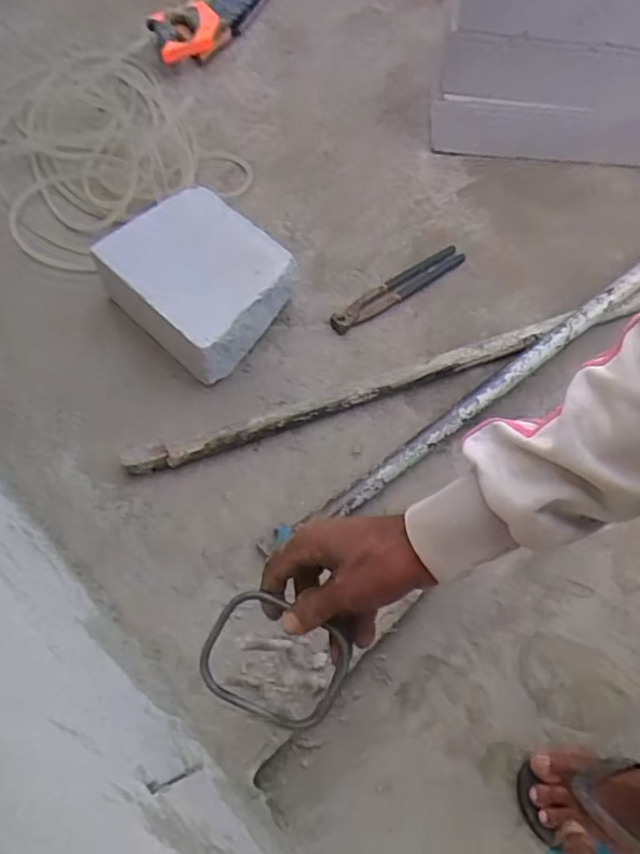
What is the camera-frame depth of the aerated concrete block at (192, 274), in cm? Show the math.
Opposite edges: (114, 230), (249, 353)
Physical size across the view ≈ 26.1 cm
Size in pixels = sqrt((249 - 114)^2 + (353 - 230)^2) = 183 px
Focal length ≈ 620 px
Depth = focal length * physical size / size in pixels = 620 * 26.1 / 183 = 88.4 cm
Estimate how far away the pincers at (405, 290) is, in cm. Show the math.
Opposite edges: (331, 328), (459, 253)
Physical size across the view ≈ 22.8 cm
Size in pixels = sqrt((459 - 331)^2 + (328 - 253)^2) = 148 px
Depth = focal length * physical size / size in pixels = 620 * 22.8 / 148 = 95.5 cm
